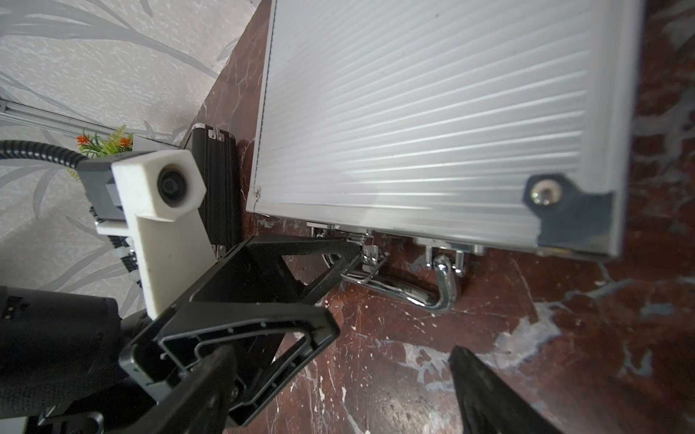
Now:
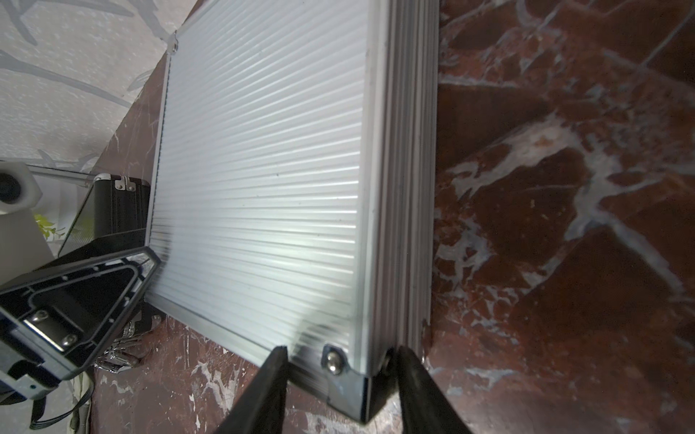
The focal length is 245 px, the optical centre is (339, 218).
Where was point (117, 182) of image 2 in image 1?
[210, 132]
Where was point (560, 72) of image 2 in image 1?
out of view
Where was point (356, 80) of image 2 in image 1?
out of view
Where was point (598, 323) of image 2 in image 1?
out of view
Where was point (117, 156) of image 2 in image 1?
[205, 122]
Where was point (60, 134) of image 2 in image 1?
[161, 106]
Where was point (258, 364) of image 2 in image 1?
[400, 227]
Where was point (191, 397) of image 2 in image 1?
hidden
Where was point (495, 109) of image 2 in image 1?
out of view
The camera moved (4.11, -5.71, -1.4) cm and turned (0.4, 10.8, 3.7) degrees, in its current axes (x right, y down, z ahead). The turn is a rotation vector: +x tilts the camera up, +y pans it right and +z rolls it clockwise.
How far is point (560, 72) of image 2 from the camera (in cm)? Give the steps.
Match in image 1: out of view, so can't triangulate
Depth ≈ 10.8 cm
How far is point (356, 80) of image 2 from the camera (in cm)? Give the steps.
Match in image 1: out of view, so can't triangulate
Depth ≈ 9.3 cm
